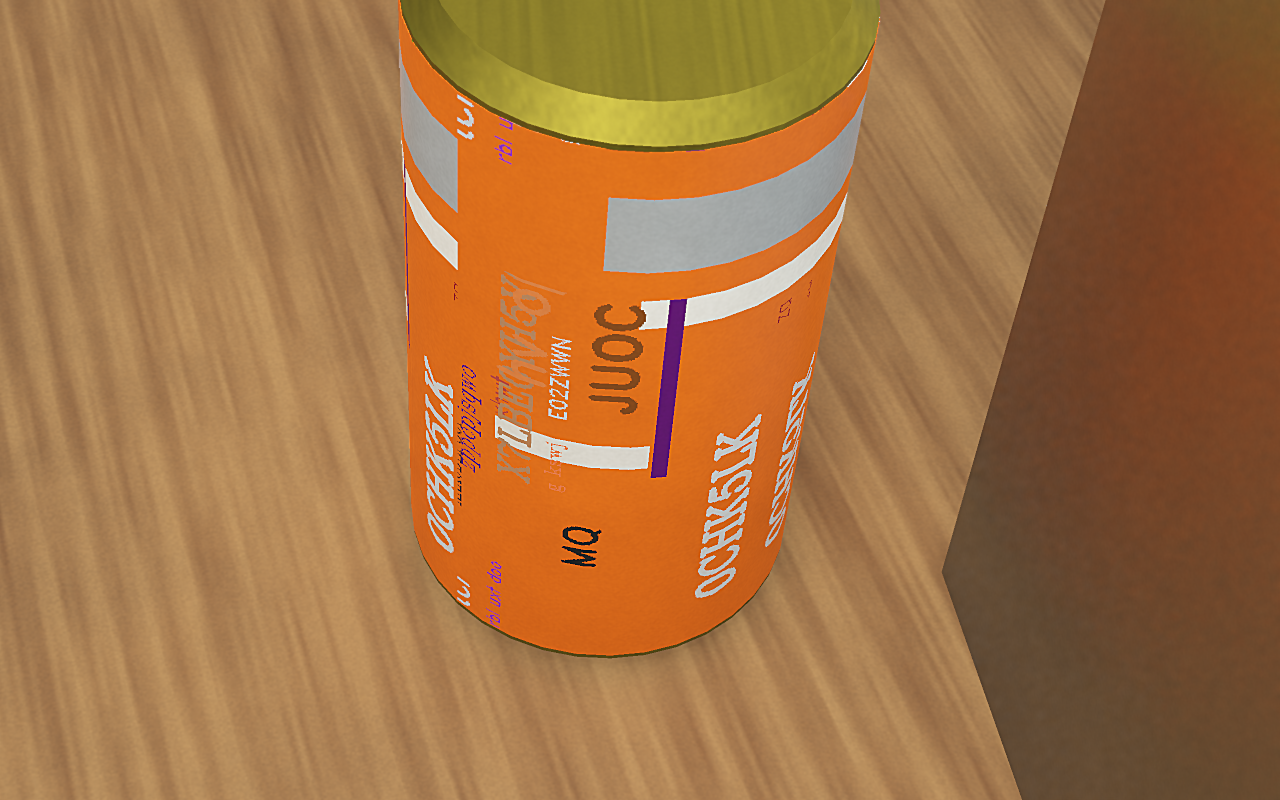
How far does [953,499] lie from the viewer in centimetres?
38.5

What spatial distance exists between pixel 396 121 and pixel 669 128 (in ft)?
0.611

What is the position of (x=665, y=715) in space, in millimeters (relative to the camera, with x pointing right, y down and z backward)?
(4, 52, -351)

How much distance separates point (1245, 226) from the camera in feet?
0.808

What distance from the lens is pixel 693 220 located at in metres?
0.278

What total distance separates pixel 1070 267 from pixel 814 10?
0.176 ft

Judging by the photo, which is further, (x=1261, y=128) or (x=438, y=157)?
(x=438, y=157)

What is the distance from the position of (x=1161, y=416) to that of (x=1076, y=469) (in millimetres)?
32

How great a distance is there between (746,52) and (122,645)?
15.4 cm

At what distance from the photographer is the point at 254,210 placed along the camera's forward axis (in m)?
0.423

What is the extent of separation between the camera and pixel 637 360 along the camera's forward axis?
29.7cm

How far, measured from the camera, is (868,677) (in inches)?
14.11

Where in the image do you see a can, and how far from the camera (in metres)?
[617, 298], 0.288 metres

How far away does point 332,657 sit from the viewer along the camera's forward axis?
354 millimetres

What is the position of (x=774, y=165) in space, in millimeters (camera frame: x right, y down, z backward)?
(18, -31, -277)

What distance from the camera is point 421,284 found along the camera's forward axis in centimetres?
31.2

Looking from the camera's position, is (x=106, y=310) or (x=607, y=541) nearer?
(x=607, y=541)

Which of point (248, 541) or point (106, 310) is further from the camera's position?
point (106, 310)
